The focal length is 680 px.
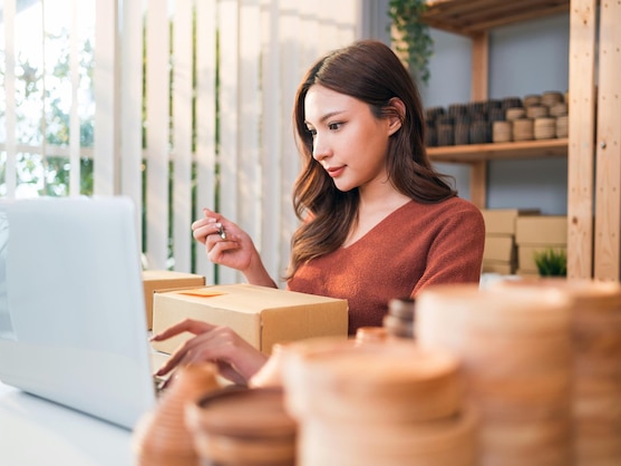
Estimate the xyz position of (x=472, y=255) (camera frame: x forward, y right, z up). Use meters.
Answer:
(1.32, 0.32, -0.04)

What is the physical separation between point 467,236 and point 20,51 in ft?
4.99

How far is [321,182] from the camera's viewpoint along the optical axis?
1669 mm

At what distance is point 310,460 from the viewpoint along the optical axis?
369mm

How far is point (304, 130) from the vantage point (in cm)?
167

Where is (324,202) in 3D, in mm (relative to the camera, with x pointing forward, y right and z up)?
(1680, 36, 76)

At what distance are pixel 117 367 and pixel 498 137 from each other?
82.7 inches

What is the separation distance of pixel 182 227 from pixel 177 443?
2.11 meters

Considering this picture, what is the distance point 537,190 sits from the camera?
2791mm

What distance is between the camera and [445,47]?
316 cm

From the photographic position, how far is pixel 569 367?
42cm

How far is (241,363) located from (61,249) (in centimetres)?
25

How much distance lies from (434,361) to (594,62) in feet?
7.36

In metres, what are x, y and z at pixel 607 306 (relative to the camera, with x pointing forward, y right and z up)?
(0.47, 0.21, -0.05)

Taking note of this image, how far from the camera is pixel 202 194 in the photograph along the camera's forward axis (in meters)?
2.60

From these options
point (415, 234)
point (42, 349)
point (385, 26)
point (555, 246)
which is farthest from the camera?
point (385, 26)

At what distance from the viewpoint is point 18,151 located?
2.12 meters

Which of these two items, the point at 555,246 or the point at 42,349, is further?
the point at 555,246

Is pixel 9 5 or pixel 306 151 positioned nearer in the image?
pixel 306 151

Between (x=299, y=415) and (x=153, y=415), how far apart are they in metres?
0.17

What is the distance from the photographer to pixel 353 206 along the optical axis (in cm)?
162

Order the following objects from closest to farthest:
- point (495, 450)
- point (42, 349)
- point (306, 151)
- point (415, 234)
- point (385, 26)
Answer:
1. point (495, 450)
2. point (42, 349)
3. point (415, 234)
4. point (306, 151)
5. point (385, 26)

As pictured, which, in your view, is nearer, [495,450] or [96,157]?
[495,450]
